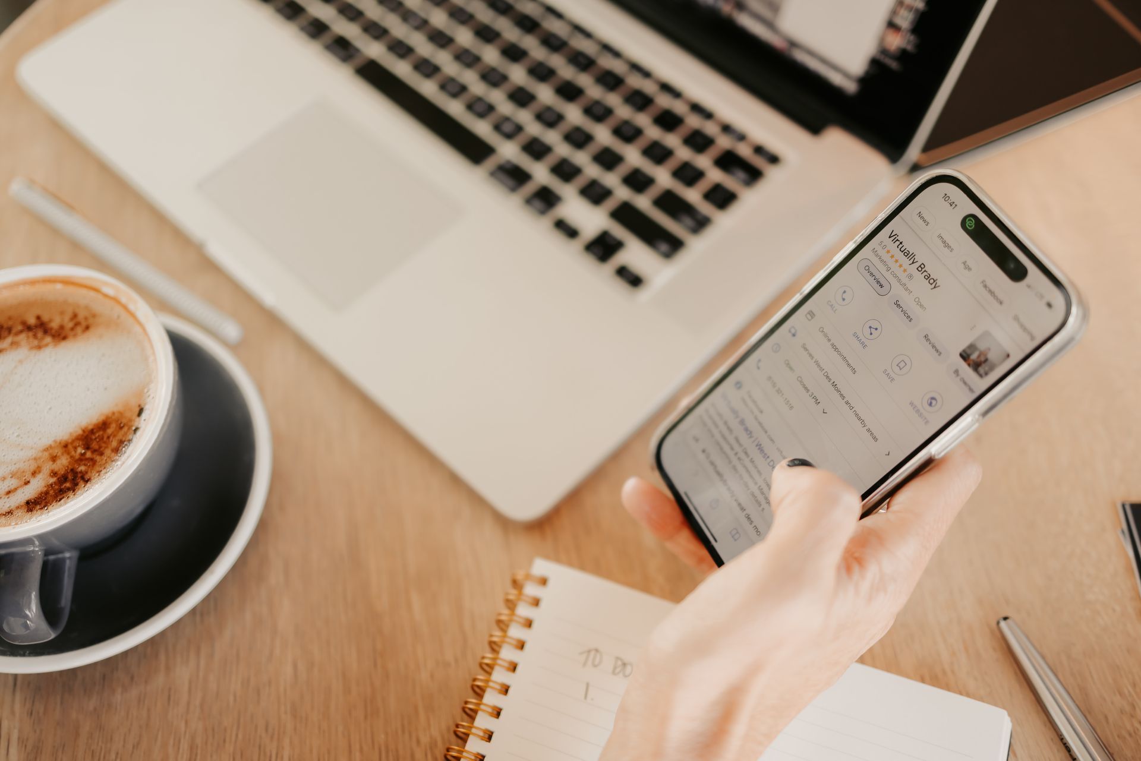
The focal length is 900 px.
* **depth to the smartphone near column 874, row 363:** 0.31 meters
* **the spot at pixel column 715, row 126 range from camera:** 0.46 meters
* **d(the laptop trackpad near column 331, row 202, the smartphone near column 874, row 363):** 0.28 meters
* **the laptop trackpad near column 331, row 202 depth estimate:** 0.45 meters
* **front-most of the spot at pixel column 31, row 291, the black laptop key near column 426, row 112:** the spot at pixel column 31, row 291
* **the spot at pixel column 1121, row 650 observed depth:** 0.35 meters
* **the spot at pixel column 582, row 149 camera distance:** 0.46 meters
